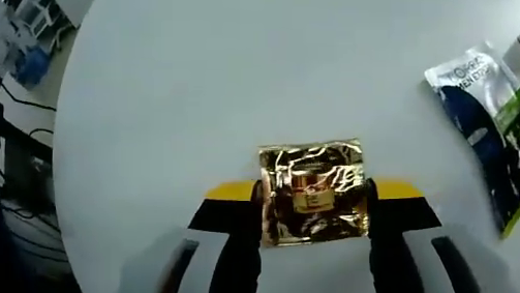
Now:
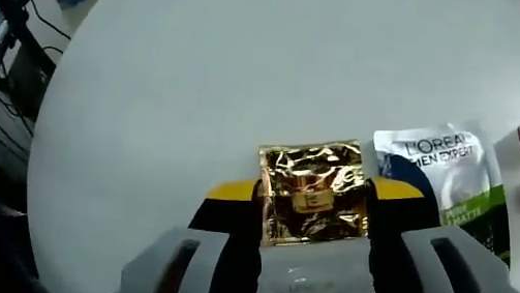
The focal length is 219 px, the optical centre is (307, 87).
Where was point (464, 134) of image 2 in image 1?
[480, 55]
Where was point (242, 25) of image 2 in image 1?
[250, 26]
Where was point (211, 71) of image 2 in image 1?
[246, 81]
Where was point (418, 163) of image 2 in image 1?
[461, 86]
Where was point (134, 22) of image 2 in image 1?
[120, 69]
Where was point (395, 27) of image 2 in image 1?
out of view
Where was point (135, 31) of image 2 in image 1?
[127, 78]
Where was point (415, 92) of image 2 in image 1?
[430, 33]
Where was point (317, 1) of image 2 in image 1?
out of view
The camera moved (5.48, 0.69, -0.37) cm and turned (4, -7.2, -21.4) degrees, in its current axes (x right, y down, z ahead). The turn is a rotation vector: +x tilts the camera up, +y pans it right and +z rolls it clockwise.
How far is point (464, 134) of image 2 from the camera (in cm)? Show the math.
Same point in image 1: (480, 55)
Lens distortion: too large to triangulate
Depth by eye ≈ 14.6 cm
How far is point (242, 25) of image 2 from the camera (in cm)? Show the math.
Same point in image 1: (250, 26)
Lens distortion: small
With the camera's turn undone = (250, 26) rotated by (-4, 7.2, 21.4) degrees = (301, 32)
Shift in x = 301 − 242 = 59 px
Pixels from centre = 301 − 307 = -6 px
Depth = (focal length × move right − pixels from centre × move ahead) ÷ shift = (219 × 5.48 − (-6) × (-0.37)) ÷ 59 = (1200.12 − 2.22) ÷ 59 = 1197.9 ÷ 59 = 20.3 cm
